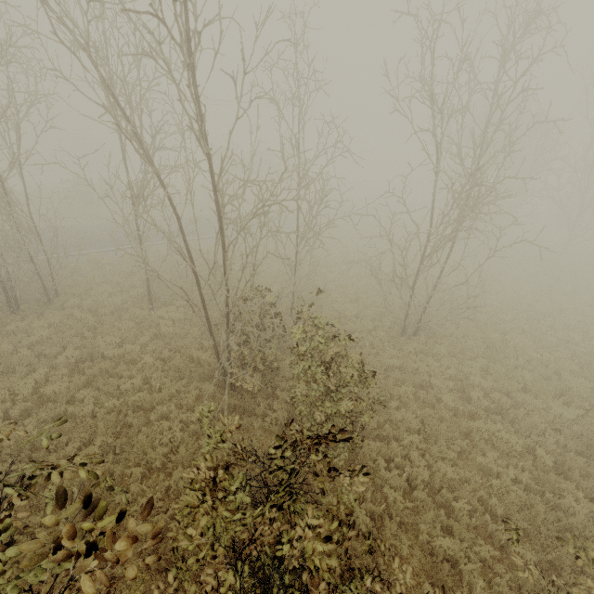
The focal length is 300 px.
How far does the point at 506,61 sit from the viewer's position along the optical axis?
10141 mm

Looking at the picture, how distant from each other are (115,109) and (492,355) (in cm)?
1637

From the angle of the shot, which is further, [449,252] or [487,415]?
[449,252]

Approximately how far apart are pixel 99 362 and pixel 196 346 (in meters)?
3.12

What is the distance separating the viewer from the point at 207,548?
214 centimetres

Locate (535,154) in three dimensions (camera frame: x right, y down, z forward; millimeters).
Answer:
(18160, -10868, 22656)

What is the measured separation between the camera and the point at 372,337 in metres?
12.7

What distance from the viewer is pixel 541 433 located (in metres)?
8.59

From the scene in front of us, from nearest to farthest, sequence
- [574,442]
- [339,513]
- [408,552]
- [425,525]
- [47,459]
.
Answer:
1. [339,513]
2. [408,552]
3. [425,525]
4. [47,459]
5. [574,442]

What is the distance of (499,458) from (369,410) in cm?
496

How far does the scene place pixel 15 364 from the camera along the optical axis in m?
9.43

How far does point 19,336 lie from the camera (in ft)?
35.2

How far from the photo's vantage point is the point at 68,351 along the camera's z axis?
385 inches

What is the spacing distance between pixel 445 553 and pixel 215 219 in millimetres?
27747

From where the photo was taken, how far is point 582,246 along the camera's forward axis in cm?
2925

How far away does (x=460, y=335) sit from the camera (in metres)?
13.0

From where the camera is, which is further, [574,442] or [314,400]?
[574,442]

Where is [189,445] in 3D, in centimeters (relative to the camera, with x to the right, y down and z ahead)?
(-266, 369, 736)

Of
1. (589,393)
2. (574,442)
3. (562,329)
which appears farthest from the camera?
(562,329)

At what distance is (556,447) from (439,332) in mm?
5524

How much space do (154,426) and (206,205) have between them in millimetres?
29561

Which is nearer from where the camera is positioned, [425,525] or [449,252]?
[425,525]

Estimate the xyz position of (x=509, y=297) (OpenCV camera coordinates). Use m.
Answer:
(11.67, 0.03, 16.34)
